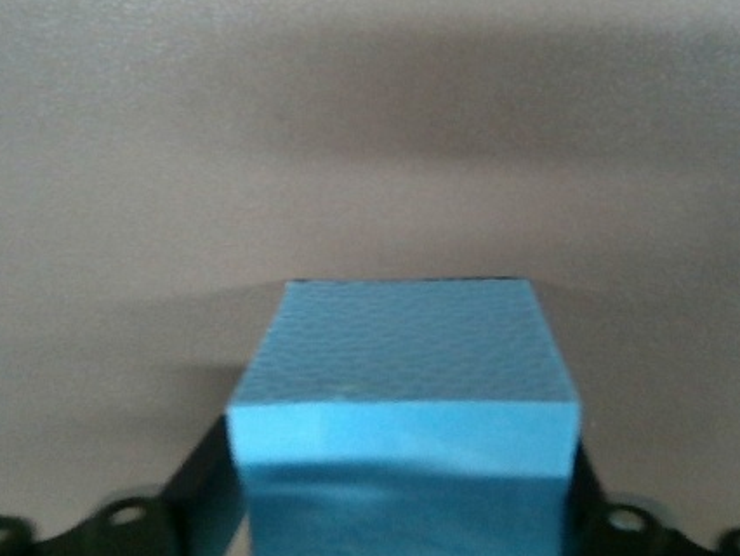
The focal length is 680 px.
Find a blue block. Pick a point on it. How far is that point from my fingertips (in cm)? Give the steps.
Where the fingertips would meet: pixel (395, 474), depth ≈ 16.4 cm
Blue block: pixel (403, 412), depth ≈ 11.3 cm
Ahead = object depth - fingertip depth = 11.3 - 16.4 = -5.1 cm
Right of the fingertips ≈ 0.5 cm
Down from the fingertips ≈ -3.0 cm
Straight-line distance = √(ahead² + right² + down²) = √((-5.1)² + 0.5² + (-3.0)²) = 5.9 cm
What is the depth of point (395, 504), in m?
0.12
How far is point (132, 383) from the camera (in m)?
0.17
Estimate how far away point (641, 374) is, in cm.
18.3
